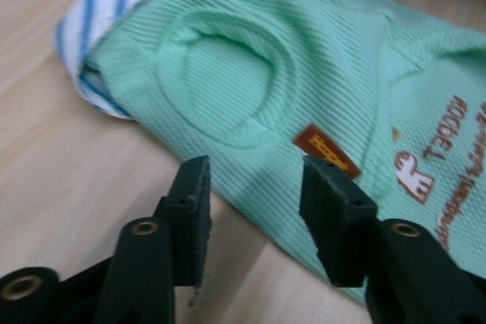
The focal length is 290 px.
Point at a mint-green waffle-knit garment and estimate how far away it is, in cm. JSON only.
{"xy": [230, 72], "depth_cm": 14.1}
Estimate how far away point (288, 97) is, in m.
0.131
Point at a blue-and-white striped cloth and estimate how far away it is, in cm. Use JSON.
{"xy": [87, 23], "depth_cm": 11.9}
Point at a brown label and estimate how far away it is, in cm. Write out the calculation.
Pixel: (315, 143)
Edge pixels: (302, 132), (355, 176)
Apparent span = sqrt((355 - 302)^2 + (176 - 132)^2) = 69 px
Physical span: about 2.9 cm
Distance from the camera = focal length * physical span / apparent span = 290 * 2.9 / 69 = 12.2 cm
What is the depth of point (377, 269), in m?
0.067
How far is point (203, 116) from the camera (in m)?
0.129
